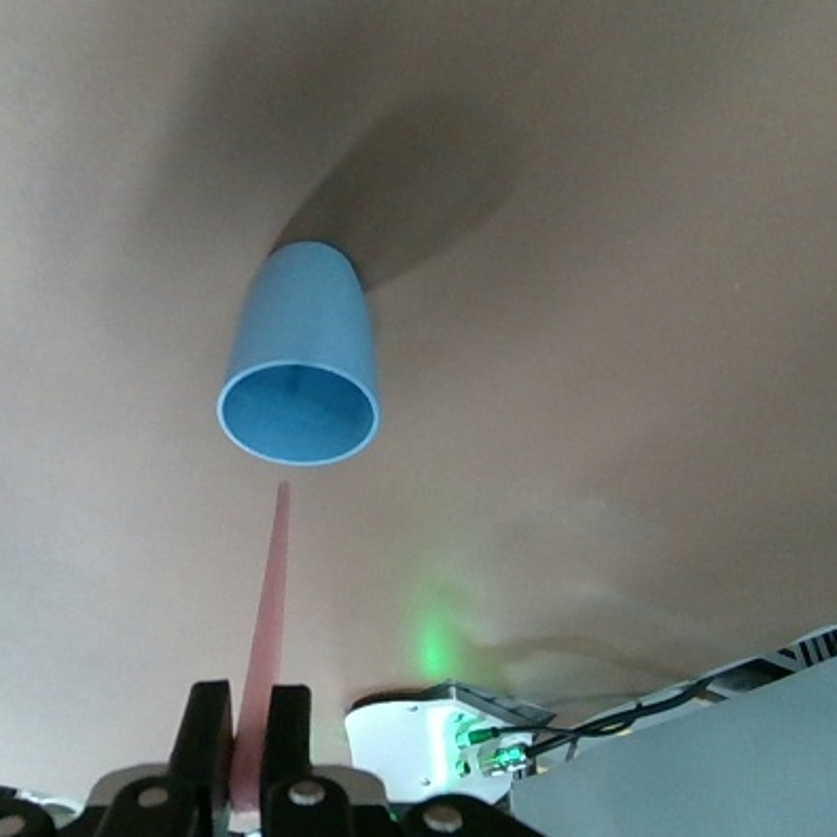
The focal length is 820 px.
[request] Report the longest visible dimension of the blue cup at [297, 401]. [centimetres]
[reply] About 11.7 centimetres.
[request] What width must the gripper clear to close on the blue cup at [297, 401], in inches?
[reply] About 2.6 inches.
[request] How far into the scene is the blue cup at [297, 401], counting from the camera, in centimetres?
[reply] About 43.4 centimetres.
